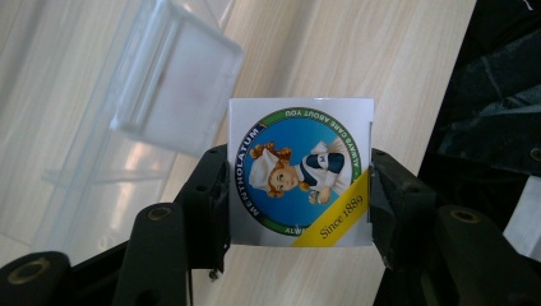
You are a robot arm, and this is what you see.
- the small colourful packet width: 1.7 inches
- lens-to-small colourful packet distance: 3.5 inches
